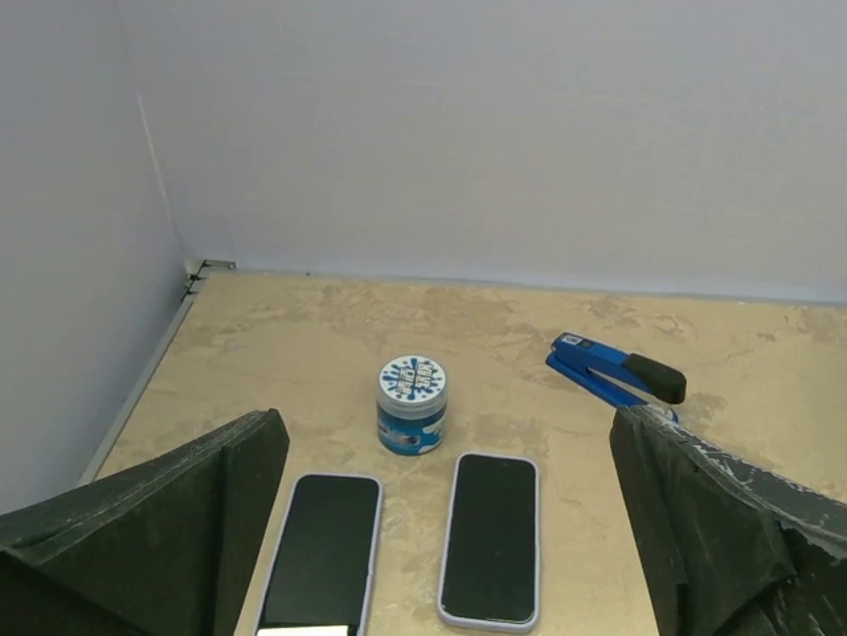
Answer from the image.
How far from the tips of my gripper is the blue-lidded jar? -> Roughly 339 millimeters.
